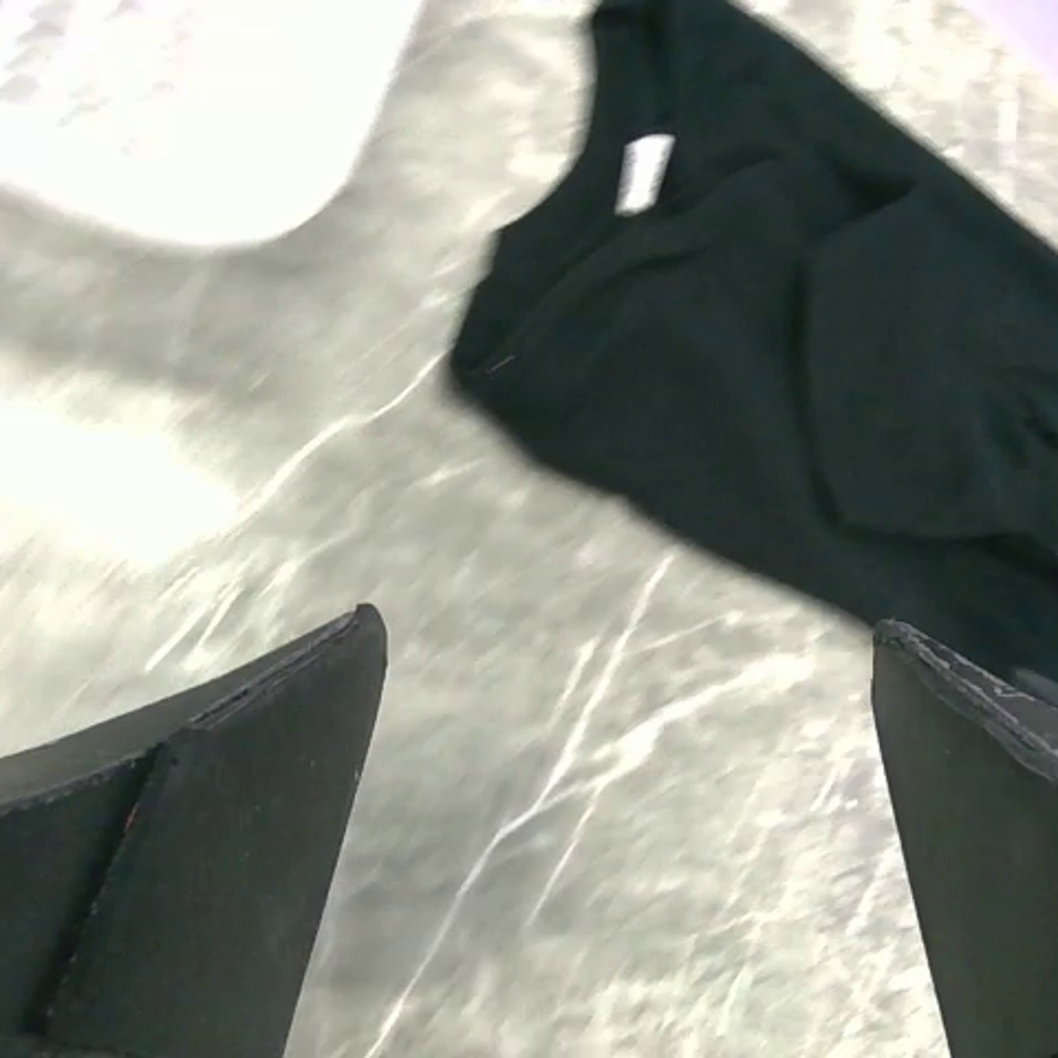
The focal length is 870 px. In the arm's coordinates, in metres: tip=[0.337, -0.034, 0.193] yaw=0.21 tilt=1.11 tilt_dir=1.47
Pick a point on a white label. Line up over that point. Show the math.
White label: pixel (646, 155)
Going straight down, the gripper lands at: (372, 643)
Gap right in the picture ≈ 0.095 m
Gap up in the picture ≈ 0.204 m
Picture right, in the arm's axes = (cos(yaw), sin(yaw)) = (cos(0.21), sin(0.21)) = (0.978, 0.208)
Picture up, in the arm's axes = (-sin(yaw), cos(yaw)) = (-0.208, 0.978)
Move = gap right × picture right + gap up × picture up = 0.095 × (0.978, 0.208) + 0.204 × (-0.208, 0.978) = (0.050, 0.219) m
Goal = tip + move = (0.337, -0.034) + (0.050, 0.219) = (0.387, 0.185) m
Length of the move = √(0.050² + 0.219²) = 0.225 m
Lined up before the move (within 0.02 m)? 0.225 ≥ 0.02, so no
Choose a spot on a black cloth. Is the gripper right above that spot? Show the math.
Black cloth: pixel (823, 362)
Going straight down, the gripper lands at: (372, 643)
Gap right in the picture ≈ 0.195 m
Gap up in the picture ≈ 0.134 m
Picture right, in the arm's axes = (cos(yaw), sin(yaw)) = (cos(0.21), sin(0.21)) = (0.978, 0.208)
Picture up, in the arm's axes = (-sin(yaw), cos(yaw)) = (-0.208, 0.978)
Move = gap right × picture right + gap up × picture up = 0.195 × (0.978, 0.208) + 0.134 × (-0.208, 0.978) = (0.163, 0.172) m
Goal = tip + move = (0.337, -0.034) + (0.163, 0.172) = (0.500, 0.138) m
Length of the move = √(0.163² + 0.172²) = 0.237 m
Lined up (within 0.02 m)? 0.237 ≥ 0.02, so no
